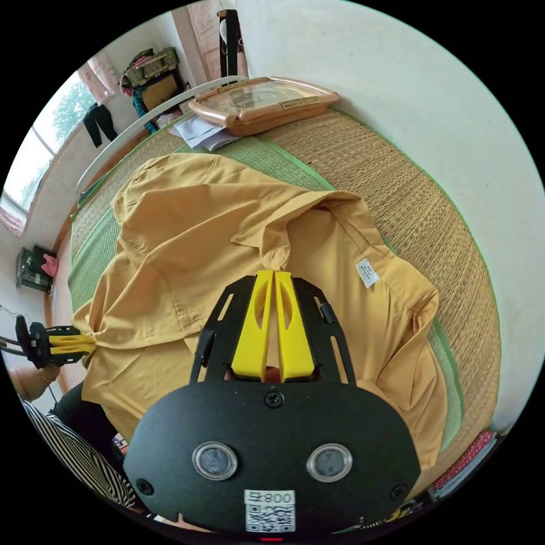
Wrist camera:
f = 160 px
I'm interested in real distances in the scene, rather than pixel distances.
Euclidean the spot at [239, 254]–the spot at [398, 314]	25 centimeters.
relative depth the spot at [184, 269] wrt the spot at [218, 375]	17 centimeters.
sensor-to-spot at [149, 195] distance	21 centimeters.
the spot at [398, 314] depth estimate	19 centimeters.
the spot at [319, 142]-the spot at [239, 254] closer to camera	The spot at [239, 254].
range to the spot at [223, 228]	23 centimeters.
